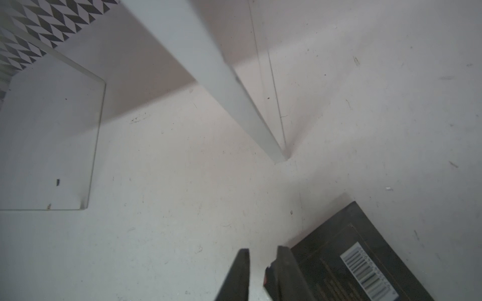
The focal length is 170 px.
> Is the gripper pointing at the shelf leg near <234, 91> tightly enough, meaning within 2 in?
No
